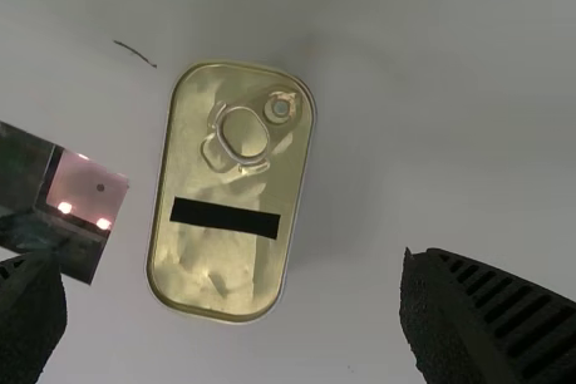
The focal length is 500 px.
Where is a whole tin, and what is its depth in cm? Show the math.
Location: (231, 192)
Opposite edges: (204, 316), (251, 65)
Size in the image = sqrt((251 - 204)^2 + (316 - 65)^2) = 255 px
Actual size: about 10.6 cm
Distance from the camera = focal length * actual size / size in the image = 500 * 10.6 / 255 = 20.8 cm
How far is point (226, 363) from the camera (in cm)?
25.8
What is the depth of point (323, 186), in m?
0.242
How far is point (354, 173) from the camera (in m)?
0.240
